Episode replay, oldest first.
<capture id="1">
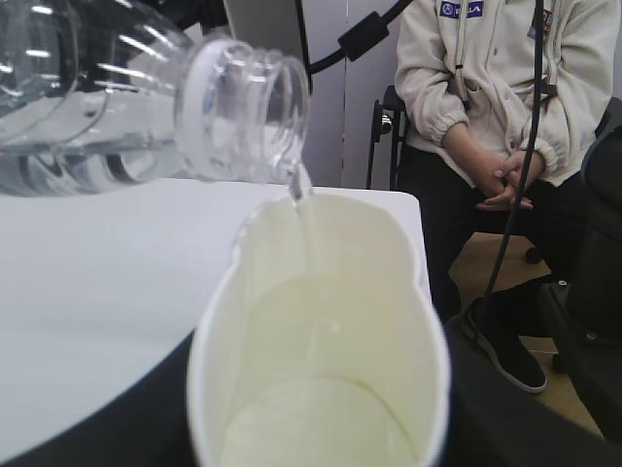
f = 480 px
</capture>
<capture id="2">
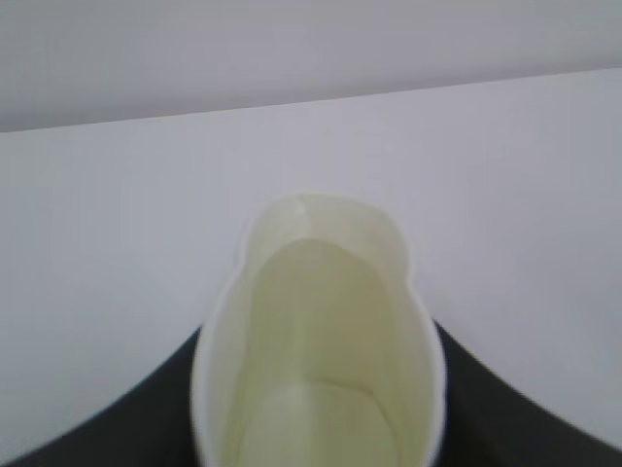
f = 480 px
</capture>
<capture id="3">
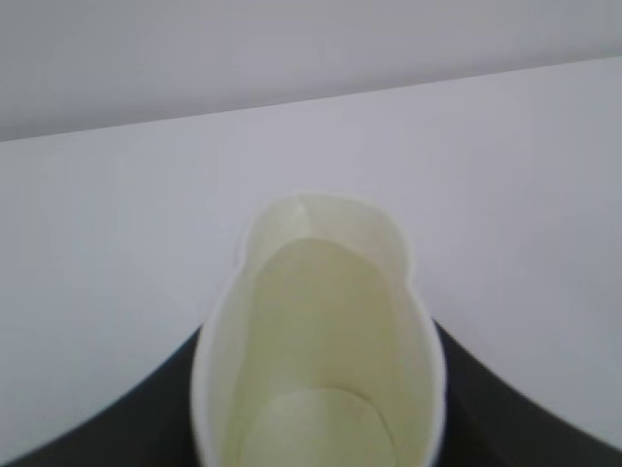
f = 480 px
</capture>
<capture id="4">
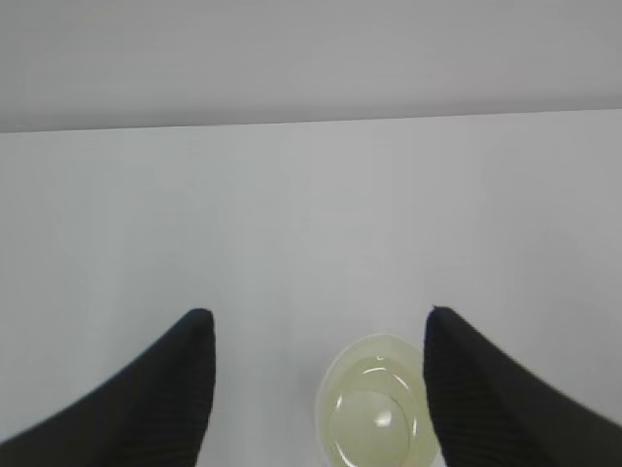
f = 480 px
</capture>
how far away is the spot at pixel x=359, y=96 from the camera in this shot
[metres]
0.50
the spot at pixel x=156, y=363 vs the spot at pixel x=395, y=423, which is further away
spot at pixel x=395, y=423
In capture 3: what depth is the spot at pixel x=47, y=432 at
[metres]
0.18
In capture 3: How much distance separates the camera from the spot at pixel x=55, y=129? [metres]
0.38
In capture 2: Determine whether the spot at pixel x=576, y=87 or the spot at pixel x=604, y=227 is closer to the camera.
spot at pixel x=604, y=227
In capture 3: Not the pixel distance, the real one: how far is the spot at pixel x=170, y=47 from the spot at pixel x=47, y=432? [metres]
0.28
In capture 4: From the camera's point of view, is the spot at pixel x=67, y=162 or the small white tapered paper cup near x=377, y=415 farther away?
spot at pixel x=67, y=162
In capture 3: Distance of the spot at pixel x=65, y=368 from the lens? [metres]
0.20
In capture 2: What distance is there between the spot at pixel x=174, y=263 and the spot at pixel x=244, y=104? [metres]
0.21
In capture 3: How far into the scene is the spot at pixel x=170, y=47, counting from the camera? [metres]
0.36
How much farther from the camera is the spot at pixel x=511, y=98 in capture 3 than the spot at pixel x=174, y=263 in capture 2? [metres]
0.15
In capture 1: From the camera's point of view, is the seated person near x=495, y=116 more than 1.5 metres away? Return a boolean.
False
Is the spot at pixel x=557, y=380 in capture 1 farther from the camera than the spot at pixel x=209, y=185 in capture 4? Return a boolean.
True
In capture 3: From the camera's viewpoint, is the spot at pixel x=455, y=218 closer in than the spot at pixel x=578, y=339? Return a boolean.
False
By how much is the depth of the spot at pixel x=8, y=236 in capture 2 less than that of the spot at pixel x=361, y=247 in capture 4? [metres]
0.14
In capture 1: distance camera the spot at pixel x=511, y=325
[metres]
1.43
